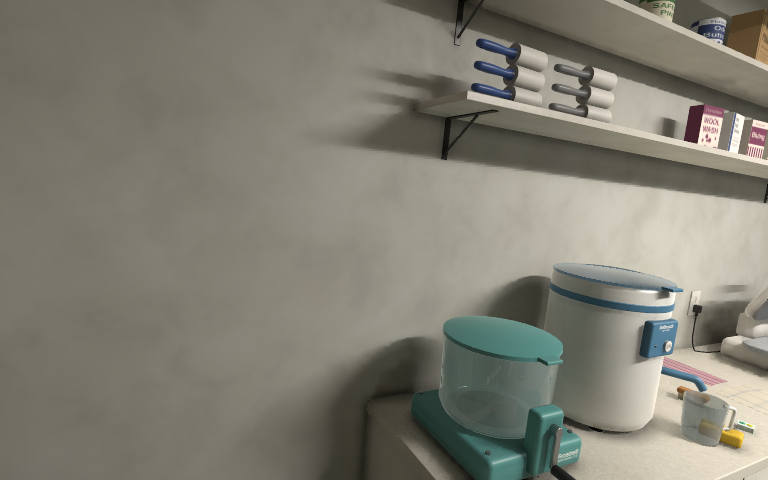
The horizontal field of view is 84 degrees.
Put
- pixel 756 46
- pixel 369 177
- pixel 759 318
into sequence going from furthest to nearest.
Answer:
pixel 759 318
pixel 756 46
pixel 369 177

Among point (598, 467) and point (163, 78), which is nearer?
point (163, 78)

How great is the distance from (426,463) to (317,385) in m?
0.359

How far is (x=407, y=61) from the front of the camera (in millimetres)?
1146

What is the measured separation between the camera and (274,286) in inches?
42.44

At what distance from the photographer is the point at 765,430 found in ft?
4.254

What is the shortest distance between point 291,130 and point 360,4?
364mm

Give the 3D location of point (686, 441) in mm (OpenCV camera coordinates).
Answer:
(848, 565, 1191)

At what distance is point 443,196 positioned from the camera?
1266 mm

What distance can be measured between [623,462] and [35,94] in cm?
153.6

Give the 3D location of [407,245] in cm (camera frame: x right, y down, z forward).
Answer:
(6.8, 1.6, 123.6)

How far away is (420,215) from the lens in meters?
1.240

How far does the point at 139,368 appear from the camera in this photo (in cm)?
96.7

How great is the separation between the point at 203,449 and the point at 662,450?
1197 mm

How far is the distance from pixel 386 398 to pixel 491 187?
0.725m

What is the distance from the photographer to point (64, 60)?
822 mm

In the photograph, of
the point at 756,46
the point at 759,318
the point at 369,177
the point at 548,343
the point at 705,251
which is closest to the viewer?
the point at 548,343

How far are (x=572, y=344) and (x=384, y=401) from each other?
1.856ft

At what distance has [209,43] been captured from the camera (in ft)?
3.046

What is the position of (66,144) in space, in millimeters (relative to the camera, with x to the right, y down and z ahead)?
(-630, -190, 844)

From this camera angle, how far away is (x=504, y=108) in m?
1.026

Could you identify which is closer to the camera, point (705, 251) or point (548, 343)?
point (548, 343)

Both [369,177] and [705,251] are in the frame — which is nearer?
[369,177]
